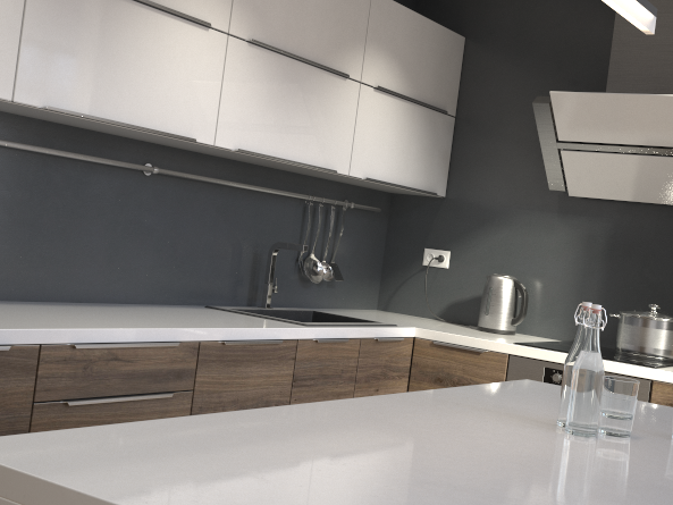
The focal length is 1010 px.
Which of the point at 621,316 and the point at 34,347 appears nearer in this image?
the point at 34,347

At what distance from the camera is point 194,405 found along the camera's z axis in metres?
3.24

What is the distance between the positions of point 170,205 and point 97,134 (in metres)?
0.44

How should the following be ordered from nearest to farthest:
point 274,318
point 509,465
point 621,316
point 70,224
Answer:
point 509,465
point 70,224
point 274,318
point 621,316

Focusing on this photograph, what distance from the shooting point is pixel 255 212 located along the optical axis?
4.29 meters

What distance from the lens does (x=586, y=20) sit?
4.55 meters

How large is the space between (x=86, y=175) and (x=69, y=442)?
2211 millimetres

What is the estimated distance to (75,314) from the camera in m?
3.19

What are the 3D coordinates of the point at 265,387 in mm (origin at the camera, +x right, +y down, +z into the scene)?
(-244, 466, 3514)

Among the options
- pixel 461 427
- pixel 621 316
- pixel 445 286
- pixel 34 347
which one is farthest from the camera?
pixel 445 286

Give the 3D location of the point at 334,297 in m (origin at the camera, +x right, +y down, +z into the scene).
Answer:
(-0.01, 0.22, 4.81)

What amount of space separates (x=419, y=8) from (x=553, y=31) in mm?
767

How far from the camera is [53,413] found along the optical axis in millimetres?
2804

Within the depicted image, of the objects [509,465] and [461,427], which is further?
[461,427]

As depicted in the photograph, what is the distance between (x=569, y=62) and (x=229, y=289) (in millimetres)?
1869

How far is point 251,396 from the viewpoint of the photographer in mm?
3460

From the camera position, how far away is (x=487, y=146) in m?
4.81

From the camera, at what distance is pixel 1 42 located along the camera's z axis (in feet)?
9.42

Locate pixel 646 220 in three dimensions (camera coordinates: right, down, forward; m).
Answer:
(1.36, -0.14, 4.32)

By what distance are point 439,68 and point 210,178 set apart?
137 cm

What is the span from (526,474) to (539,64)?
339 cm

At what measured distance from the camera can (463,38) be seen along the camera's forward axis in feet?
16.1

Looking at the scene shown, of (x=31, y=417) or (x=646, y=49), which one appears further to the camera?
(x=646, y=49)
